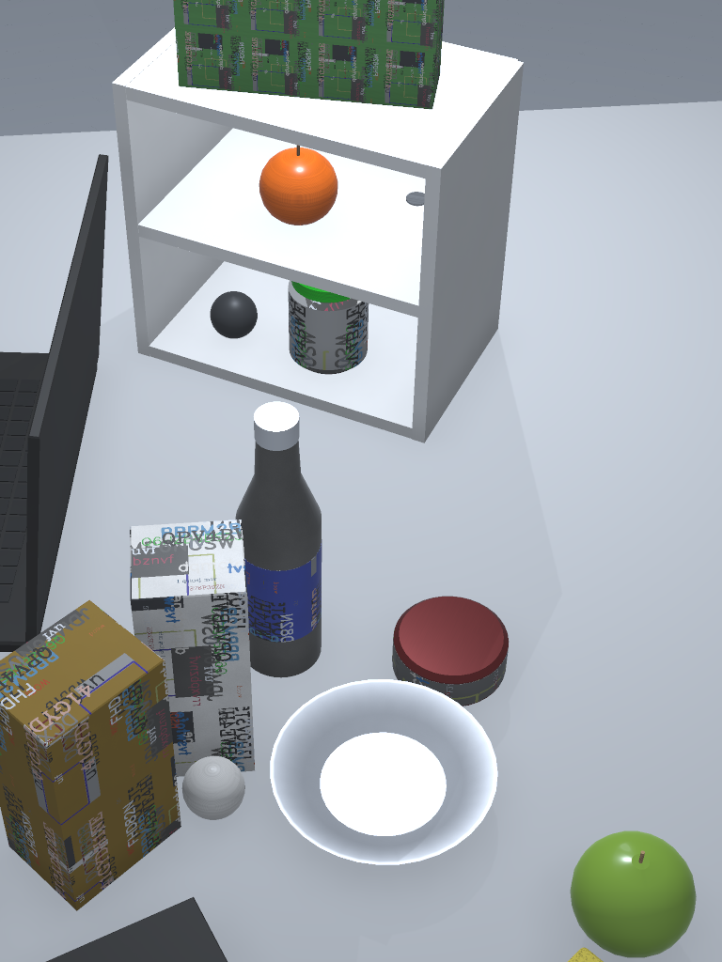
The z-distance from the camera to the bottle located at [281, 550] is 111.4 centimetres.
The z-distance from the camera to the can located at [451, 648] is 118.5 centimetres.
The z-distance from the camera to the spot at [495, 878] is 108.5 centimetres.
